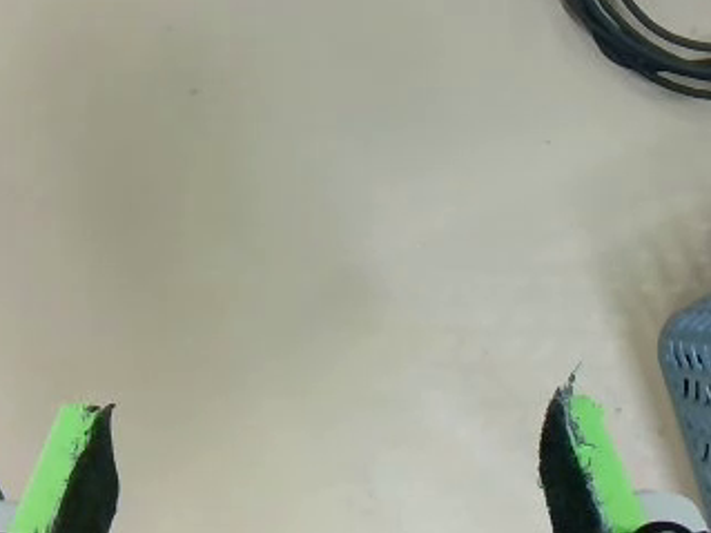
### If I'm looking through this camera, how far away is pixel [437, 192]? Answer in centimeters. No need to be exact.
36cm

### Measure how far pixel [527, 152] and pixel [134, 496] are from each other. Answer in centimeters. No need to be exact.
24cm

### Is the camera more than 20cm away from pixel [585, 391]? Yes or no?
yes

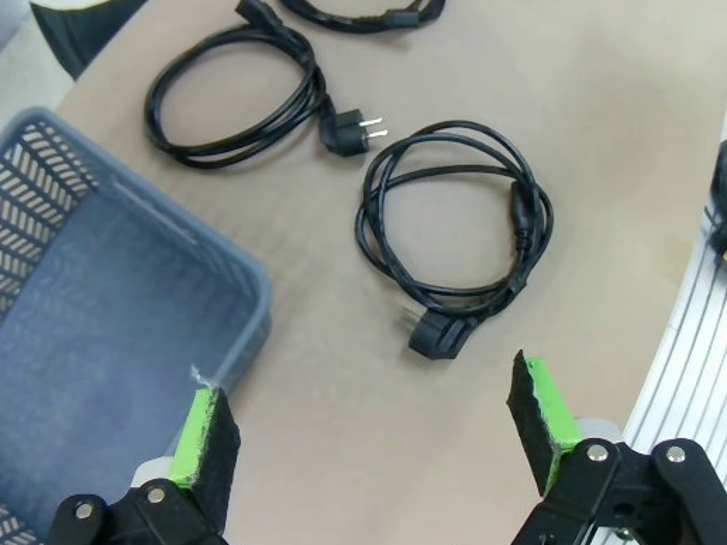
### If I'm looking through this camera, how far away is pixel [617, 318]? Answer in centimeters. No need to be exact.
41cm

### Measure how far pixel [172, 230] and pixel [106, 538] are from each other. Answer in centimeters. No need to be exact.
28cm

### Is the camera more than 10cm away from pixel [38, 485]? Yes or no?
yes

